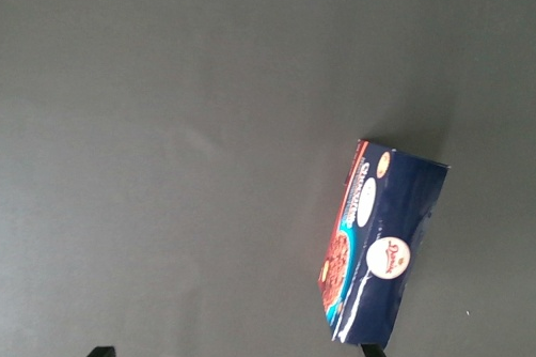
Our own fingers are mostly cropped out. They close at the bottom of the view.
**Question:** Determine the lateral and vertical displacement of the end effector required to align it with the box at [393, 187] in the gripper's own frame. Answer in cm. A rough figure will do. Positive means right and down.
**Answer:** (10, -5)

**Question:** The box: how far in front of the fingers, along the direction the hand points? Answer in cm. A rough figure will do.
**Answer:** 14

